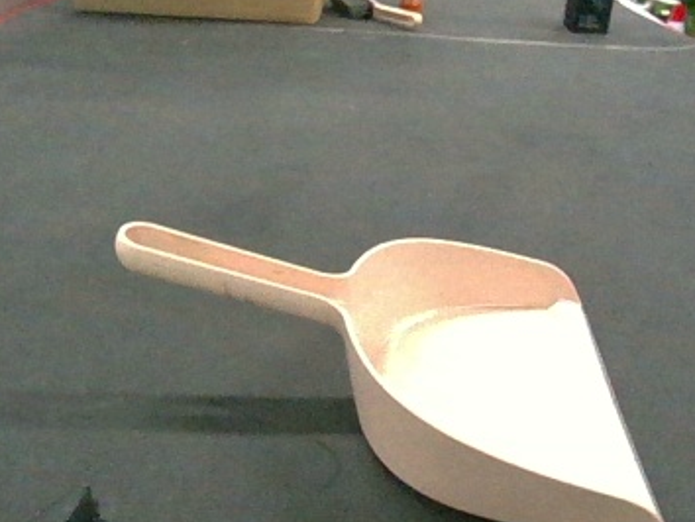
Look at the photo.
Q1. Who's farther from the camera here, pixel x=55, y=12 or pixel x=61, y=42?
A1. Pixel x=55, y=12

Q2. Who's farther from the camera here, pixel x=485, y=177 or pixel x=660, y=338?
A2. Pixel x=485, y=177

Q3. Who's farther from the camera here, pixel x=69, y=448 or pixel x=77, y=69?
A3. Pixel x=77, y=69

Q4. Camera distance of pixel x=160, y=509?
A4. 382 millimeters

